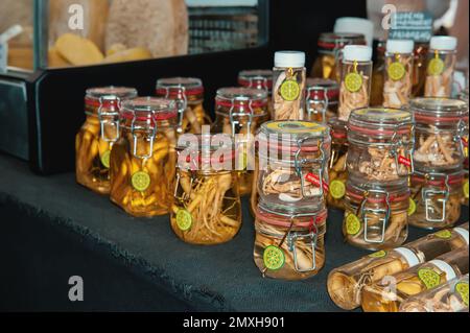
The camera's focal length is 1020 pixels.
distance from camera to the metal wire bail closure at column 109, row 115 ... 1.68 meters
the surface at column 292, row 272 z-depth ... 1.38 meters
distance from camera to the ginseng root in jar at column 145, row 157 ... 1.59 meters
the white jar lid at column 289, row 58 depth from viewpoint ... 1.51 meters
